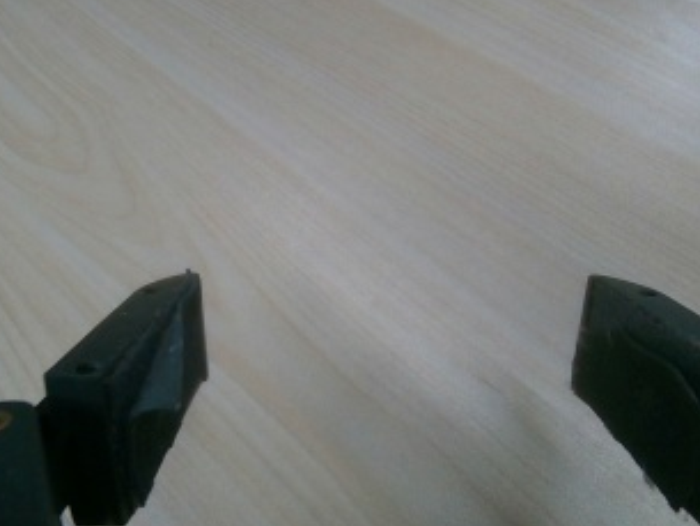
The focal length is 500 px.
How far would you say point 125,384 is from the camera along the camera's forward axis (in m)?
0.065

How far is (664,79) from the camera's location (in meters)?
0.174

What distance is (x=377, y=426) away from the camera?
12.8 centimetres

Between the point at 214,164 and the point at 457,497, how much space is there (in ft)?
0.419

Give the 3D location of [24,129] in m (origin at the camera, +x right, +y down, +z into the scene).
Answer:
(-0.125, -0.051, 0.188)

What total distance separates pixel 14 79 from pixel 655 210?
0.797 feet

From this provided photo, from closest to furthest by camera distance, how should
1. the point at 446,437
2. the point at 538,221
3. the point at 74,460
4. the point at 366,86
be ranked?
the point at 74,460 < the point at 446,437 < the point at 538,221 < the point at 366,86

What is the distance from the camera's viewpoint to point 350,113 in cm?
17.8

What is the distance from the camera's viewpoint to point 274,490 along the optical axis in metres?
0.122

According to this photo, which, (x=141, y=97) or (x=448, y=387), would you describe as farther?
(x=141, y=97)

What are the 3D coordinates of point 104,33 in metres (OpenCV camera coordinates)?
(-0.105, -0.098, 0.212)

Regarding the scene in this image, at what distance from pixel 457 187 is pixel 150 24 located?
0.500 ft

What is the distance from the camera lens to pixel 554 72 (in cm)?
18.0

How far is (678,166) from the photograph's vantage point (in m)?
0.157

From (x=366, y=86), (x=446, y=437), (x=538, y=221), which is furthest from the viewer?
(x=366, y=86)

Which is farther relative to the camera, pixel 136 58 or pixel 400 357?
pixel 136 58

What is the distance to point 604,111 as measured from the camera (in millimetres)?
170

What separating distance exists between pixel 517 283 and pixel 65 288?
137 mm

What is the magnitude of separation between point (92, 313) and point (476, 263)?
0.115 meters

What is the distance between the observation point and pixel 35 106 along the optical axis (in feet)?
0.635

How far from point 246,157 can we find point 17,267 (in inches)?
3.25

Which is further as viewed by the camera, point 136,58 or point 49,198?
point 136,58

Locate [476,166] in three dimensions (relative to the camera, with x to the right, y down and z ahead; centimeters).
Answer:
(4.1, -3.1, 16.3)
